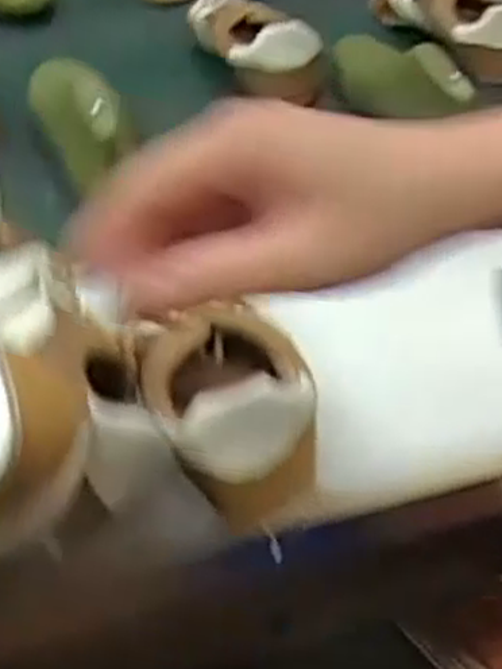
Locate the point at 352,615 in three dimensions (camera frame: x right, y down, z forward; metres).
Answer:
(0.104, 0.286, 1.056)

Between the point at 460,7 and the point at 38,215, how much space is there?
1.692 feet

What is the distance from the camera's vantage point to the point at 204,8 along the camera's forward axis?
41.51 inches

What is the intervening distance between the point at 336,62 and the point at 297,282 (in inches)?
29.78

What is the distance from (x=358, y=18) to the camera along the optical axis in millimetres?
1134

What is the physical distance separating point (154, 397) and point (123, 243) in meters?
0.205

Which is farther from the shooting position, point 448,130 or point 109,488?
point 109,488

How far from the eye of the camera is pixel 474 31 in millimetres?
1007

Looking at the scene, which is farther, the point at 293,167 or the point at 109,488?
the point at 109,488

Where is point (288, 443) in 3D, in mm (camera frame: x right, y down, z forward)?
(18, 53, 504)

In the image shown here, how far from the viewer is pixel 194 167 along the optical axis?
0.991ft

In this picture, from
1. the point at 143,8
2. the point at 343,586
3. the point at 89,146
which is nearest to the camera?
the point at 89,146

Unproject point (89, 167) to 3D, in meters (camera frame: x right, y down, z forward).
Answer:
(-0.129, -0.134, 0.820)

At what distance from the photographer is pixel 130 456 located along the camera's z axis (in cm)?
47.7

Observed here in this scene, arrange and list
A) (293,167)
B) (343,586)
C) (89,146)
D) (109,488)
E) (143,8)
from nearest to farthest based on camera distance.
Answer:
(293,167) → (109,488) → (89,146) → (343,586) → (143,8)

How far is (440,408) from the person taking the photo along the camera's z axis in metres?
0.574

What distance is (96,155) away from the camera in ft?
2.639

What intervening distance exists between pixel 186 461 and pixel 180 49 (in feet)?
2.876

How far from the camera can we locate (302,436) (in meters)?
0.501

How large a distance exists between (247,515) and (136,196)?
24.7 cm

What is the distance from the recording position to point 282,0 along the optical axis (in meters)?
1.253

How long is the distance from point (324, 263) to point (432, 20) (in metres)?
0.895

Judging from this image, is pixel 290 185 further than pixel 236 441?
No
